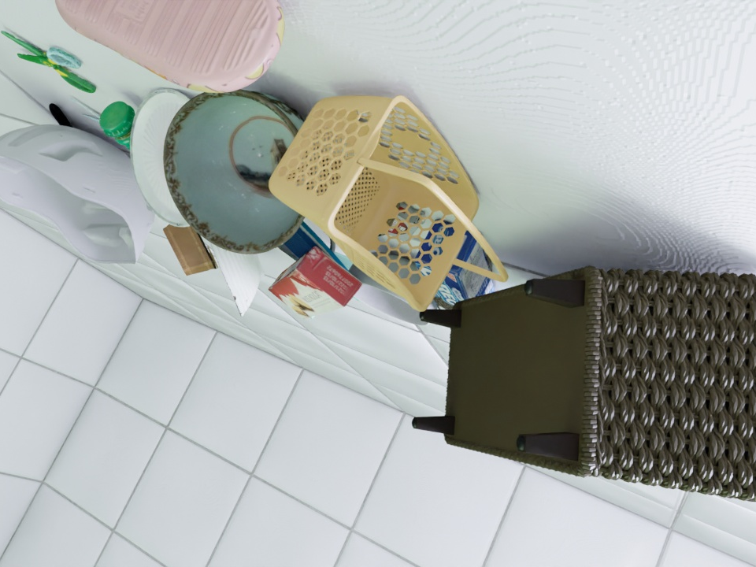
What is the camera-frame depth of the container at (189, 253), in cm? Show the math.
Opposite edges: (172, 225), (196, 273)
Actual size parallel to the image plane ≈ 9.9 cm
Apparent size = √((196 - 172)² + (273 - 225)²) = 54 px
Focal length ≈ 720 px
Distance from the camera = focal length × actual size / apparent size = 720 × 9.9 / 54 = 132.0 cm
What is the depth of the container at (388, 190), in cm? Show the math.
Opposite edges: (310, 110), (505, 280)
Actual size parallel to the image plane ≈ 22.3 cm
Apparent size = √((505 - 310)² + (280 - 110)²) = 259 px
Distance from the camera = focal length × actual size / apparent size = 720 × 22.3 / 259 = 62.0 cm
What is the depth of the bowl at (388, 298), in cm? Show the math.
Opposite edges: (348, 270), (424, 324)
Actual size parallel to the image plane ≈ 12.8 cm
Apparent size = √((424 - 348)² + (324 - 270)²) = 93 px
Distance from the camera = focal length × actual size / apparent size = 720 × 12.8 / 93 = 99.1 cm
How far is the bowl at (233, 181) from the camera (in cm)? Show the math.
Opposite edges: (238, 90), (238, 253)
Actual size parallel to the image plane ≈ 16.2 cm
Apparent size = 253 - 90 = 163 px
Distance from the camera = focal length × actual size / apparent size = 720 × 16.2 / 163 = 71.6 cm
